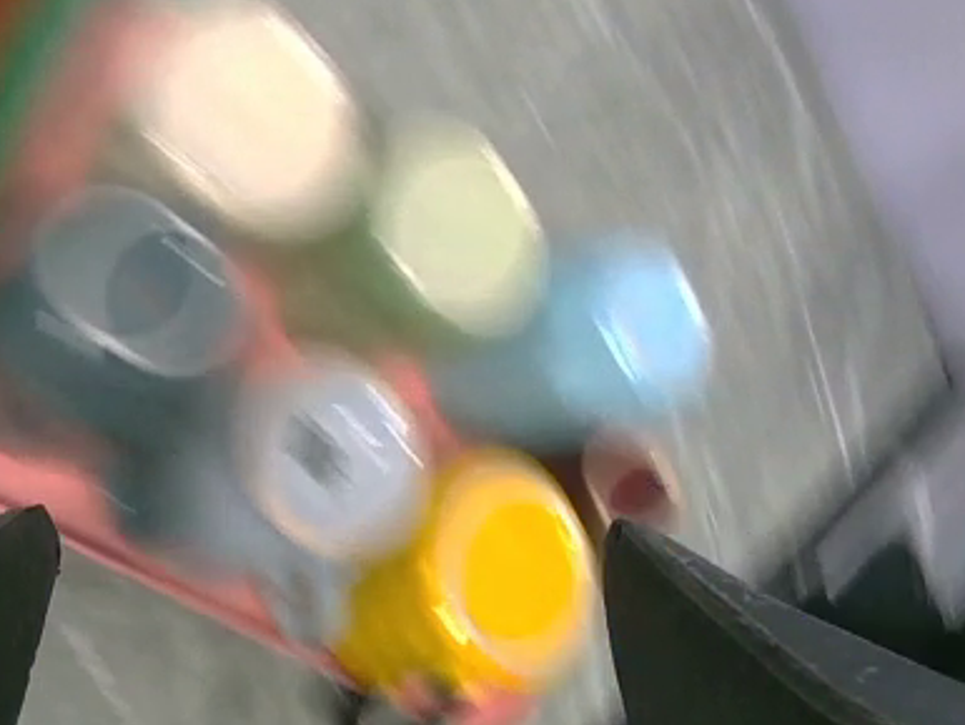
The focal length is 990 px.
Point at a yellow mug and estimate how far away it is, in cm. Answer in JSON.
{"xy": [479, 608], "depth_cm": 35.4}
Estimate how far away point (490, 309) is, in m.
0.374
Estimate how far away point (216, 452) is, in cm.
32.6
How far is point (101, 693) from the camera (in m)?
0.371
